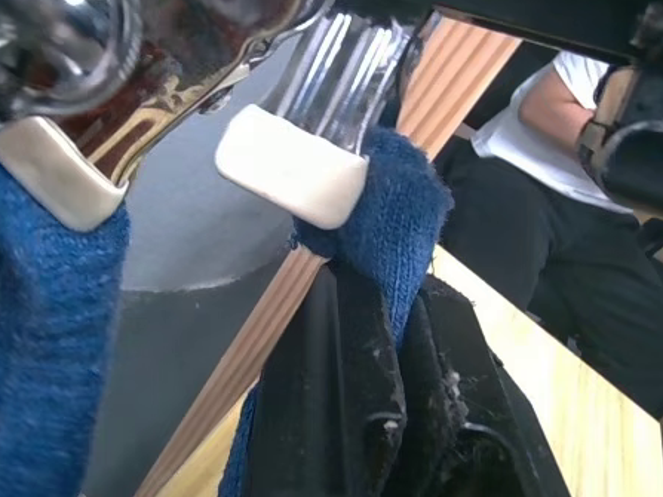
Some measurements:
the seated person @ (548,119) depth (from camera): 37.2 in
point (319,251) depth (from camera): 3.3 in
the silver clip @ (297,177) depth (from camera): 3.3 in
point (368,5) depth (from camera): 3.1 in
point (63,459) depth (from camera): 3.8 in
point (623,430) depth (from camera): 15.1 in
